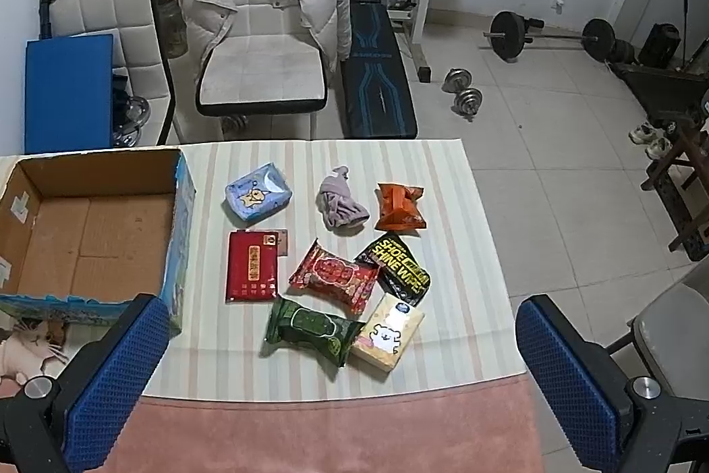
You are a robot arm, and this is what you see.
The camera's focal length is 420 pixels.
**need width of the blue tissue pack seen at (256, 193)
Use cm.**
10.6 centimeters

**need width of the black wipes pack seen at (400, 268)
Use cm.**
6.9 centimeters

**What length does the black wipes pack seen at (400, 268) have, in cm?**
11.6 centimeters

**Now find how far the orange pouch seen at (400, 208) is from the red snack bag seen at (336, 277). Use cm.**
15.5 centimeters

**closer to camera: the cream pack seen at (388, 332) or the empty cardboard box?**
The cream pack

